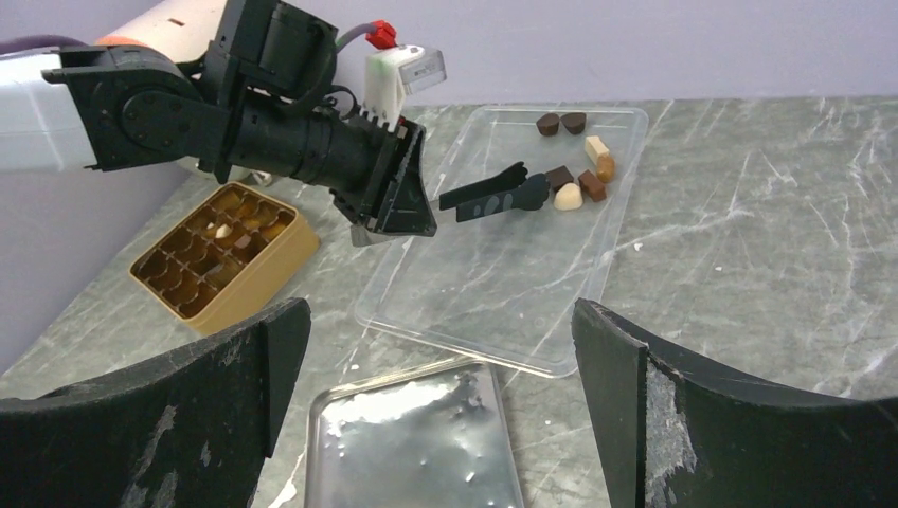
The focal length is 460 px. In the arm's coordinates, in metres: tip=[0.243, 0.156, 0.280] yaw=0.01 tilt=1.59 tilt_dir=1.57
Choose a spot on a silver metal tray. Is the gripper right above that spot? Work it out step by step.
Silver metal tray: pixel (410, 447)
Going straight down, the gripper lands at: (550, 504)
Gap right in the image ≈ -0.115 m
Gap up in the image ≈ 0.052 m
Image right, in the arm's axes = (cos(yaw), sin(yaw)) = (cos(0.01), sin(0.01)) = (1.000, 0.010)
Image up, in the arm's axes = (-sin(yaw), cos(yaw)) = (-0.010, 1.000)
Move = gap right × image right + gap up × image up = -0.115 × (1.000, 0.010) + 0.052 × (-0.010, 1.000) = (-0.116, 0.051) m
Goal = tip + move = (0.243, 0.156) + (-0.116, 0.051) = (0.127, 0.207) m
Distance to move = √((-0.116)² + 0.051²) = 0.127 m
Lined up (within 0.02 m)? 0.127 ≥ 0.02, so no
